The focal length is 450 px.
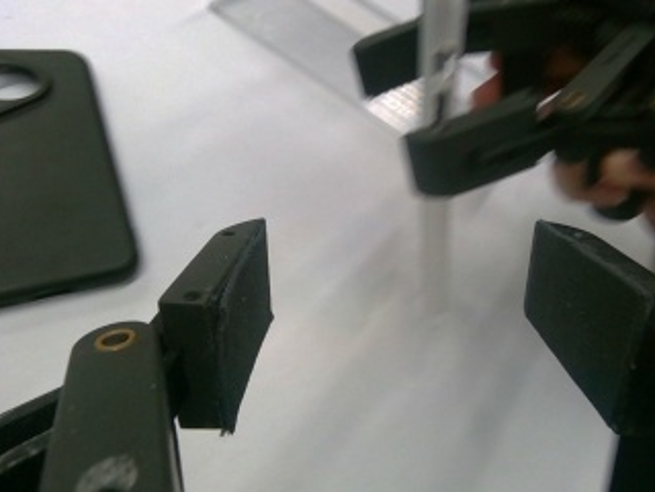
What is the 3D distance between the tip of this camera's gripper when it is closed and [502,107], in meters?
0.055

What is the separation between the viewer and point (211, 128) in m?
0.288

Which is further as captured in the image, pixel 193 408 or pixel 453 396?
pixel 453 396

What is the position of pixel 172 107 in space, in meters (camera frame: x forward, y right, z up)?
(0.290, -0.098, 0.088)

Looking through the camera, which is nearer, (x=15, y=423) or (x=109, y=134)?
(x=15, y=423)

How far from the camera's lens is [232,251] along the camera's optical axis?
9.0 centimetres

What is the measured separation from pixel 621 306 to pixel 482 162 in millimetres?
66

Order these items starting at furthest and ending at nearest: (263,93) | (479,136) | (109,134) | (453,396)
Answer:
1. (263,93)
2. (109,134)
3. (453,396)
4. (479,136)

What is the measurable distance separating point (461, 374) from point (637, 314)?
174mm

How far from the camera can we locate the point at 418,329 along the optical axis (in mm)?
242

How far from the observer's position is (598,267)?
0.261 ft

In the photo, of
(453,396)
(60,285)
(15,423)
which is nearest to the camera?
(15,423)

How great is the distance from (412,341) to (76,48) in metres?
0.283

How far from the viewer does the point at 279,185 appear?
27.4cm

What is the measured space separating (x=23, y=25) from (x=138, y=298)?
214 mm

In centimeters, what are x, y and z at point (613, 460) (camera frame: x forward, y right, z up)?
(22.6, 15.2, -11.4)

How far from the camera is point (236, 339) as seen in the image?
0.082 meters

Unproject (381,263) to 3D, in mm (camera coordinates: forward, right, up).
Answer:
(261, 32, -10)

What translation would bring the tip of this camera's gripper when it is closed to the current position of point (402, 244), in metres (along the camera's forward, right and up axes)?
(0.162, 0.030, 0.003)

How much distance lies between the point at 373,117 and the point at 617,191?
7.44 inches

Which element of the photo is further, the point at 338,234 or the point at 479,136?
the point at 338,234

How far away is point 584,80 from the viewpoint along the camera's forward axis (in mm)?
126

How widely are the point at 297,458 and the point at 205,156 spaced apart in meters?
0.177

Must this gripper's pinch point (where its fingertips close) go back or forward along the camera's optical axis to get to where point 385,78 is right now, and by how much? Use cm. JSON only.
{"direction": "forward", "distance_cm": 8.4}

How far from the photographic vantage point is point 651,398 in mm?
72

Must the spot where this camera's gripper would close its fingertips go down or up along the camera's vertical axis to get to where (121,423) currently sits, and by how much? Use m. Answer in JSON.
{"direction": "down", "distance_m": 0.020}

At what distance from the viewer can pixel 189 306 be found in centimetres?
7.2
